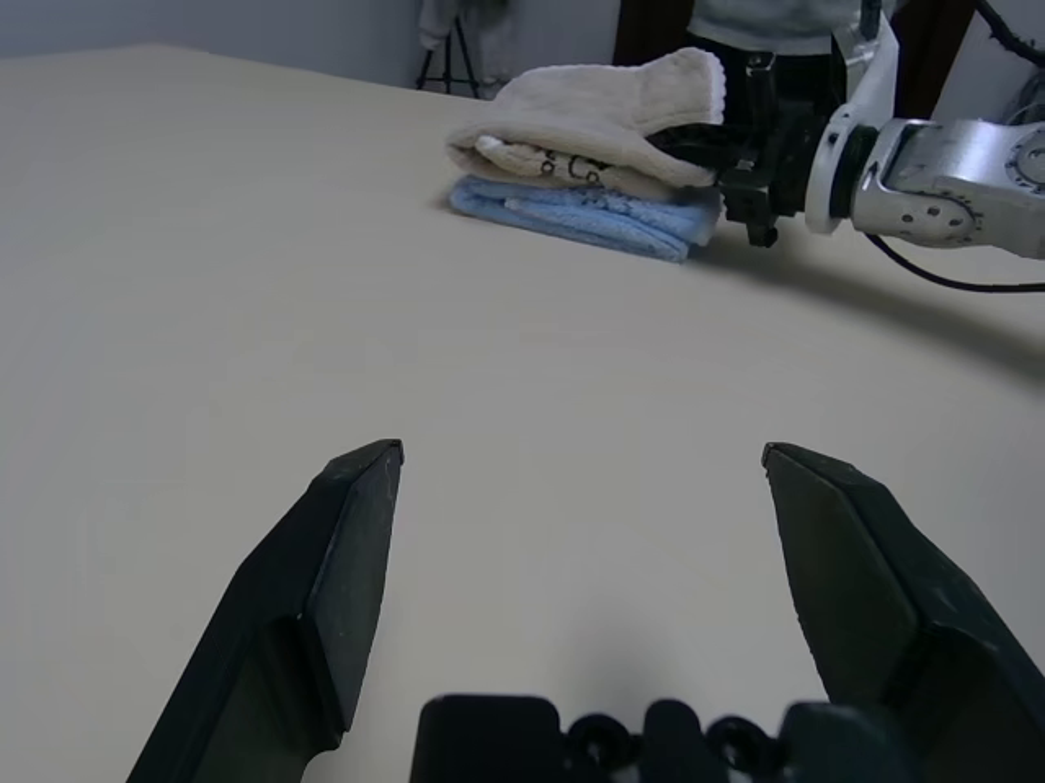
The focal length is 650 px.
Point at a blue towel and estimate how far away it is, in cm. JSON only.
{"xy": [593, 216], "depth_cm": 49.1}
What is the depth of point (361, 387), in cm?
32.8
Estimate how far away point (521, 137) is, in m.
0.474
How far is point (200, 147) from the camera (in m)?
0.672
